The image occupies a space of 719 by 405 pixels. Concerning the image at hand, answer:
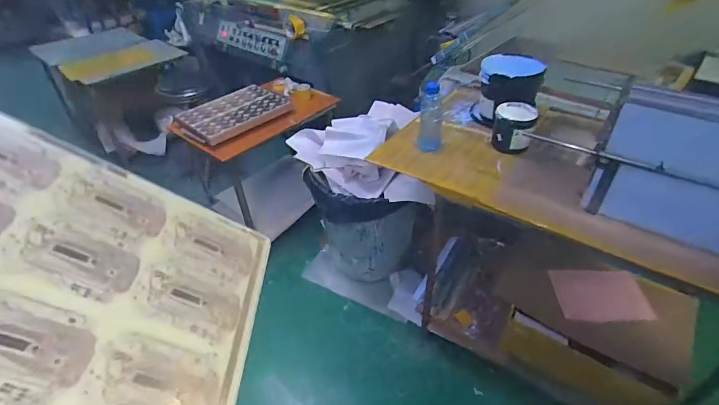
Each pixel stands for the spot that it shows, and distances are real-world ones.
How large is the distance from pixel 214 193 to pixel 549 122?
162.3 cm

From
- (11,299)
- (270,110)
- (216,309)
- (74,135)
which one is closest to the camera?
(11,299)

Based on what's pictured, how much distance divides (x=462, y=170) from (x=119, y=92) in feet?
6.927

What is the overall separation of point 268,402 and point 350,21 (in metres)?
1.635

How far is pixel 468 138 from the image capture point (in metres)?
1.273

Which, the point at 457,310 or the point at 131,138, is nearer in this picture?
the point at 457,310

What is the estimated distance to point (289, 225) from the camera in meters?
1.890

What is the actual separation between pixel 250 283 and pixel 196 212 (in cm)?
8.5

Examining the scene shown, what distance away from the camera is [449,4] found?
218.7 cm

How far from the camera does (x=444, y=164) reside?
1.224 m

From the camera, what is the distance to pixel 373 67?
76.07 inches

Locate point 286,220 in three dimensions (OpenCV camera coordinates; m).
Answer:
(-0.341, 0.086, 1.890)

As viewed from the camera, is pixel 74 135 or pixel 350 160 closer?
pixel 350 160

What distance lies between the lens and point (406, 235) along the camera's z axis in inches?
69.74

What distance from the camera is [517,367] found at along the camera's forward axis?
1392 mm

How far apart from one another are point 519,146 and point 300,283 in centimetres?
116.6

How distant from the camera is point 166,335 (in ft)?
0.914

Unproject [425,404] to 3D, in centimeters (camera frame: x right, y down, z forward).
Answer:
(23.0, 70.4, 140.7)

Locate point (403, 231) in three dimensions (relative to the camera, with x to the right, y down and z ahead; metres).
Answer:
(0.192, 0.125, 1.765)

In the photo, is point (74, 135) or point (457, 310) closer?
point (457, 310)

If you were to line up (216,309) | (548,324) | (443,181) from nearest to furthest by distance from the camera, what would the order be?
1. (216,309)
2. (443,181)
3. (548,324)

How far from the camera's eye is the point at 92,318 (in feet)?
0.840

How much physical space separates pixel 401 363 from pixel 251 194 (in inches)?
44.47
